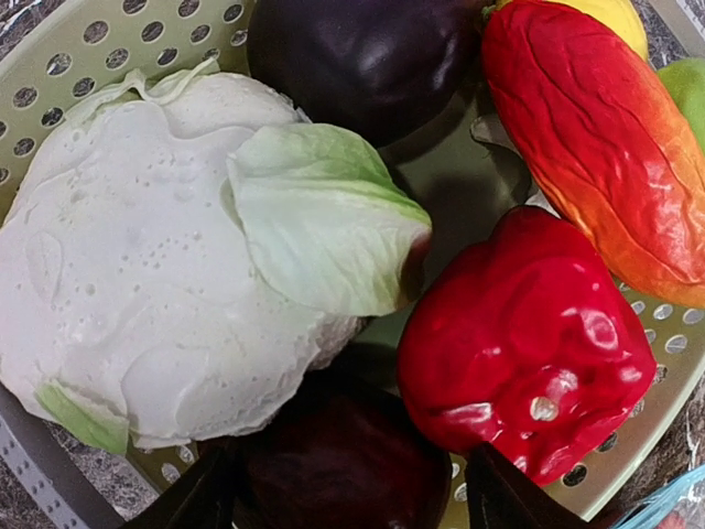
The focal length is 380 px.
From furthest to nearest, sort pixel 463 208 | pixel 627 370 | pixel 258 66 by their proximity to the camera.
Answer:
1. pixel 463 208
2. pixel 258 66
3. pixel 627 370

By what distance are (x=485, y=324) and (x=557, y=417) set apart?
0.109 feet

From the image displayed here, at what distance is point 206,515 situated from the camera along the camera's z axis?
60 mm

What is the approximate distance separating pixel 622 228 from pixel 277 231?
0.092m

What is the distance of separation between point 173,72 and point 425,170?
0.349 ft

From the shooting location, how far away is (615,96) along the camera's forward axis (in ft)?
0.249

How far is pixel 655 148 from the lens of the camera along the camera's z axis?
73 millimetres

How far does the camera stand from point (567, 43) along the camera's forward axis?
81 mm

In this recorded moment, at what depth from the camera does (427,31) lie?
91 millimetres

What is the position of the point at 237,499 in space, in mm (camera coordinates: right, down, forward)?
(-25, 55, 75)

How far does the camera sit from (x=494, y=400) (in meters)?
0.082

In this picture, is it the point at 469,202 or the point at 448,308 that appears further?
the point at 469,202

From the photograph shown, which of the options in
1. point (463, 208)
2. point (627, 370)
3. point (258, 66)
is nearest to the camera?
point (627, 370)

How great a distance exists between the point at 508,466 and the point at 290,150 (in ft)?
0.291

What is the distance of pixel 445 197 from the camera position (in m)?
0.156

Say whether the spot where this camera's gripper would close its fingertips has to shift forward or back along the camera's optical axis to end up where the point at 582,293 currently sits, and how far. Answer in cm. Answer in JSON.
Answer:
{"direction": "back", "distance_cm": 1.9}

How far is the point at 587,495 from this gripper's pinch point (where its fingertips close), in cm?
8.5

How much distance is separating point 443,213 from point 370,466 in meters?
0.106

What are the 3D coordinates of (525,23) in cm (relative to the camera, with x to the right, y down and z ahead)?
(5.4, -7.1, 8.6)

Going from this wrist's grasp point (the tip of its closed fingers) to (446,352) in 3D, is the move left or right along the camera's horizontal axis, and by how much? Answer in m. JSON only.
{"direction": "right", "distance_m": 0.021}

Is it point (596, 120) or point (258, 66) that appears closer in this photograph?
point (596, 120)

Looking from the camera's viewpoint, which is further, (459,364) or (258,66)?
(258,66)

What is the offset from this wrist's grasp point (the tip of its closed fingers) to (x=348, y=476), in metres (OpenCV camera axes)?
(-0.001, -0.001, -0.008)

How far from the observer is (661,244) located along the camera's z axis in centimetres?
7.8

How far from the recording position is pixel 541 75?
0.088 meters

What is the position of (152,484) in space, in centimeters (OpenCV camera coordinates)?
(-9.0, 10.3, 14.2)

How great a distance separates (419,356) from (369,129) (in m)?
0.065
